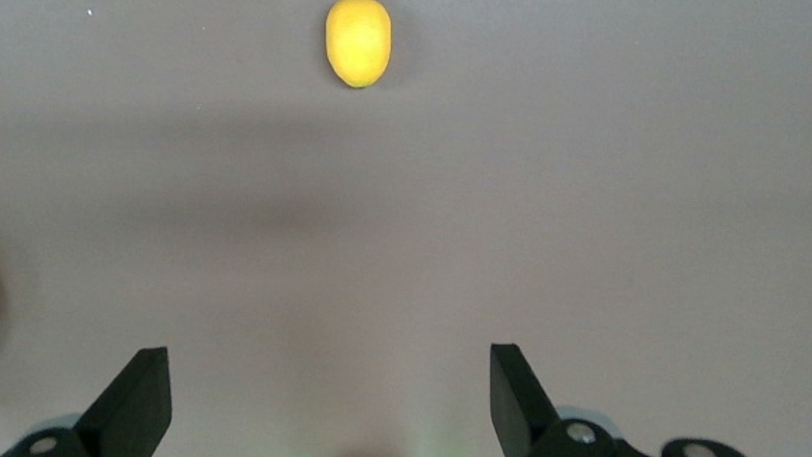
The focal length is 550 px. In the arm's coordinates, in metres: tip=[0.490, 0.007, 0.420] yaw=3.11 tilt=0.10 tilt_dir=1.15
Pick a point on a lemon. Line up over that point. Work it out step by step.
Lemon: at (357, 24)
Where the gripper would land: (366, 131)
Error right in the picture: about -0.005 m
Error up in the picture: about 0.109 m
Picture right, in the arm's axes = (cos(yaw), sin(yaw)) = (cos(3.11), sin(3.11)) = (-1.000, 0.032)
Picture up, in the arm's axes = (-sin(yaw), cos(yaw)) = (-0.032, -1.000)
Move = error right * picture right + error up * picture up = -0.005 * (-1.000, 0.032) + 0.109 * (-0.032, -1.000) = (0.002, -0.109) m
Goal = tip + move = (0.490, 0.007) + (0.002, -0.109) = (0.492, -0.102) m
Length of the move = sqrt(0.002^2 + (-0.109)^2) = 0.109 m
Lined up already (within 0.02 m)? 0.109 >= 0.02, so no
